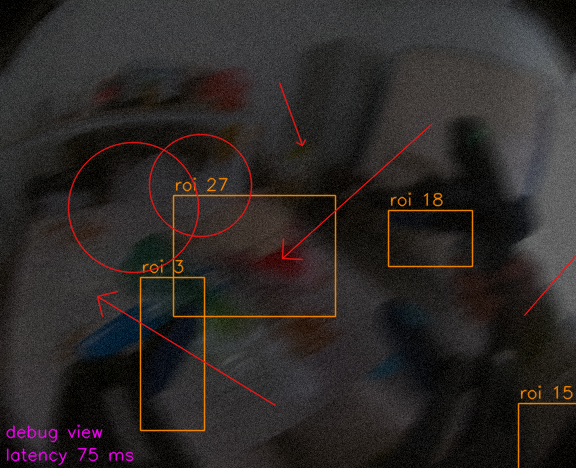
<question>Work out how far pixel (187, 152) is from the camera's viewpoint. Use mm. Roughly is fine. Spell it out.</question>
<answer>one thousand three hundred thirty-three millimetres</answer>
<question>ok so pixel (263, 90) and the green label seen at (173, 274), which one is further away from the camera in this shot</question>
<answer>pixel (263, 90)</answer>
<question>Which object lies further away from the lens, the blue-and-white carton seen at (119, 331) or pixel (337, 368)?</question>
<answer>pixel (337, 368)</answer>
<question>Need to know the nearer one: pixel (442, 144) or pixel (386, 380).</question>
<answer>pixel (386, 380)</answer>
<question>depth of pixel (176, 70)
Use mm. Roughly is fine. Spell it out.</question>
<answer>five hundred sixty-two millimetres</answer>
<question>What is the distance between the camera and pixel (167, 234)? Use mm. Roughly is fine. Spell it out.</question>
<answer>three hundred seventy-nine millimetres</answer>
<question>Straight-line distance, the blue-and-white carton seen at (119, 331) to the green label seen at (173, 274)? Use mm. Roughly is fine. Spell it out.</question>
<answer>ninety-two millimetres</answer>
